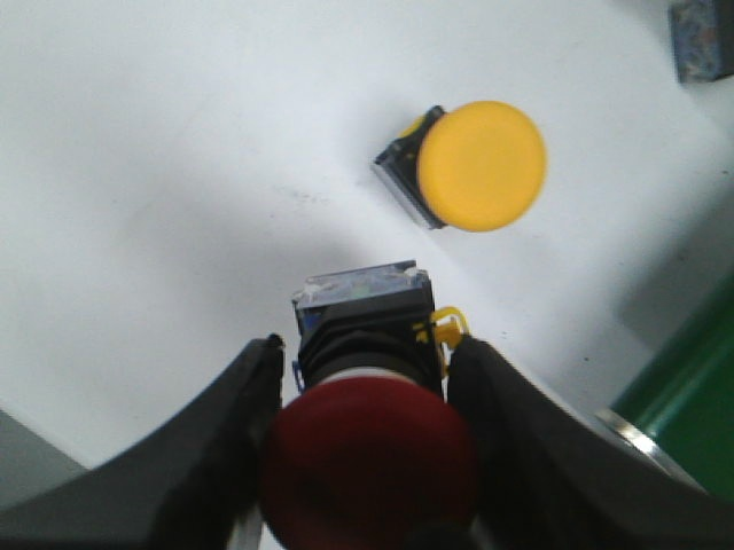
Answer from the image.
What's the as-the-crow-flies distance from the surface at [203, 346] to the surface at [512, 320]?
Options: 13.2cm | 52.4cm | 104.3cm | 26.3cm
13.2cm
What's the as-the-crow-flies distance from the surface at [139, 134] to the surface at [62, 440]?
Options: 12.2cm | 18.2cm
12.2cm
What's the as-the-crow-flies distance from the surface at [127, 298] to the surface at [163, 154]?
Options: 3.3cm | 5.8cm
5.8cm
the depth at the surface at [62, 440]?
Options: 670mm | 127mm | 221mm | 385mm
221mm
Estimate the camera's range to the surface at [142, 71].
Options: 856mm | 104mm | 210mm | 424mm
210mm
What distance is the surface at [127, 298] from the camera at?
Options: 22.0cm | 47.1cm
22.0cm
